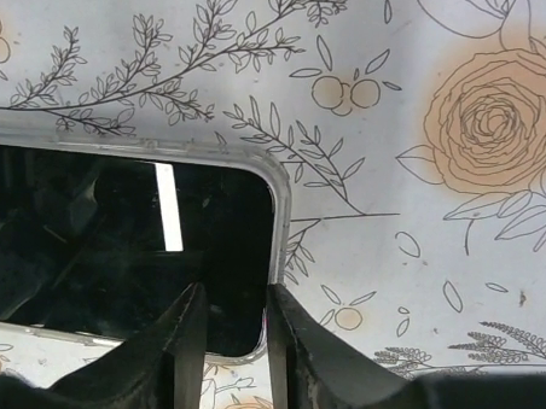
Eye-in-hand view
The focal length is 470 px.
depth of point (306, 22)
Answer: 13.4 cm
Let me know the depth of point (244, 56).
Answer: 13.8 cm
Quick one: point (38, 380) or point (312, 53), which is farther out from the camera?
Answer: point (38, 380)
Straight-line distance, point (306, 22) to point (125, 253)?
Answer: 9.0 cm
Point (244, 56) to point (213, 310), how far?
Answer: 8.3 cm
Work out how far point (25, 162) is from point (312, 53).
Answer: 9.3 cm
Depth to point (25, 162), please.
Answer: 14.3 cm
